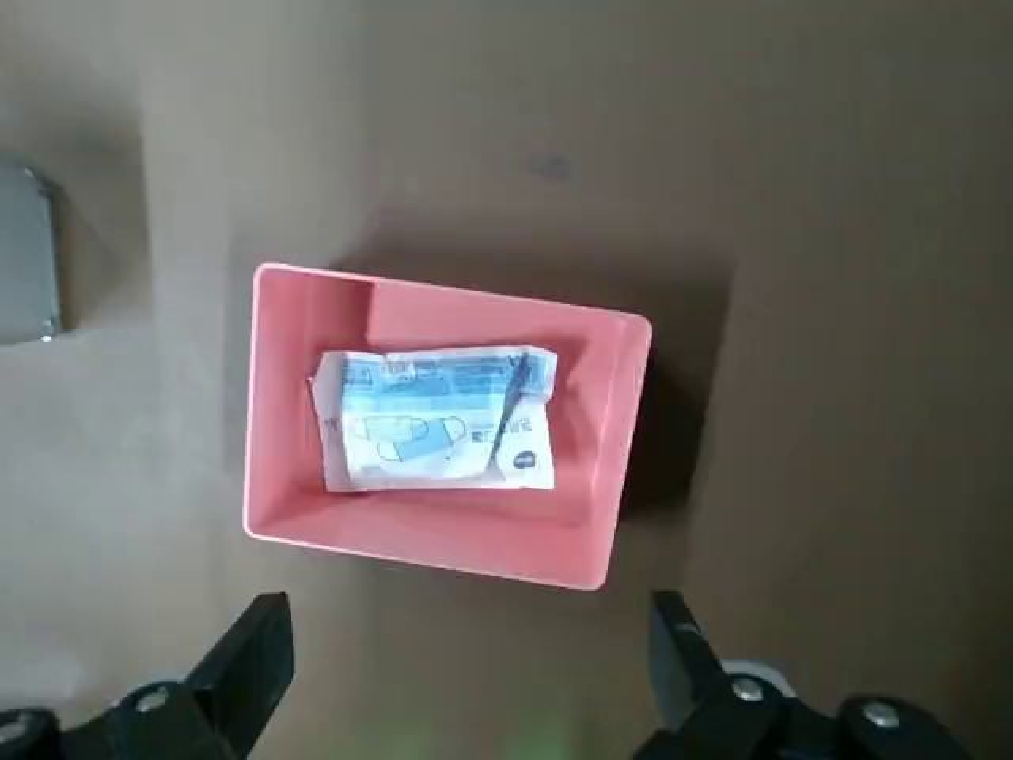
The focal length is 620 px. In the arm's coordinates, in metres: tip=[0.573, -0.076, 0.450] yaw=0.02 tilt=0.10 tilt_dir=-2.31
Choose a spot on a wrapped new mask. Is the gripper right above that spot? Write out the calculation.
Wrapped new mask: pixel (436, 421)
Going straight down, the gripper lands at: (530, 358)
Offset right in the image ≈ -0.090 m
Offset up in the image ≈ -0.061 m
Image right, in the arm's axes = (cos(yaw), sin(yaw)) = (cos(0.02), sin(0.02)) = (1.000, 0.020)
Image up, in the arm's axes = (-sin(yaw), cos(yaw)) = (-0.020, 1.000)
Move = offset right × image right + offset up × image up = -0.090 × (1.000, 0.020) + (-0.061) × (-0.020, 1.000) = (-0.089, -0.063) m
New position = tip + move = (0.573, -0.076) + (-0.089, -0.063) = (0.484, -0.139) m
Length of the move = √((-0.089)² + (-0.063)²) = 0.109 m
Lined up (within 0.02 m)? 0.109 ≥ 0.02, so no
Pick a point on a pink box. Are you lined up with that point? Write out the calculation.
Pink box: pixel (429, 547)
Going straight down, the gripper lands at: (530, 358)
Offset right in the image ≈ -0.090 m
Offset up in the image ≈ -0.165 m
Image right, in the arm's axes = (cos(yaw), sin(yaw)) = (cos(0.02), sin(0.02)) = (1.000, 0.020)
Image up, in the arm's axes = (-sin(yaw), cos(yaw)) = (-0.020, 1.000)
Move = offset right × image right + offset up × image up = -0.090 × (1.000, 0.020) + (-0.165) × (-0.020, 1.000) = (-0.087, -0.167) m
New position = tip + move = (0.573, -0.076) + (-0.087, -0.167) = (0.486, -0.243) m
Length of the move = √((-0.087)² + (-0.167)²) = 0.188 m
Lined up (within 0.02 m)? 0.188 ≥ 0.02, so no
